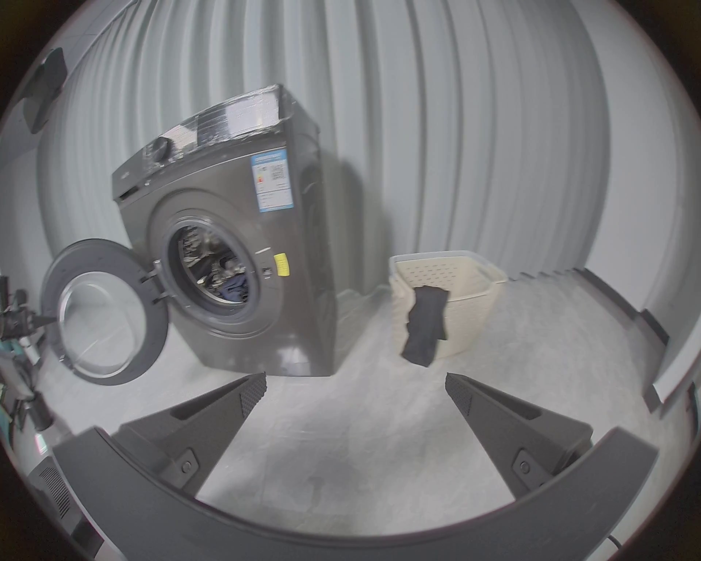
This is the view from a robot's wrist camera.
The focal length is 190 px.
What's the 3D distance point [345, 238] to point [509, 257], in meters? about 1.076 m
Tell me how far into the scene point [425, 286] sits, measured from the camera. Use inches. about 19.8 in
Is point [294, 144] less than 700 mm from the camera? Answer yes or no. yes
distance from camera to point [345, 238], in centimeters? about 99.7 cm
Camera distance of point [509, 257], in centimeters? about 101.7 cm
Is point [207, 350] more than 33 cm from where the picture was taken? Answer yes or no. yes
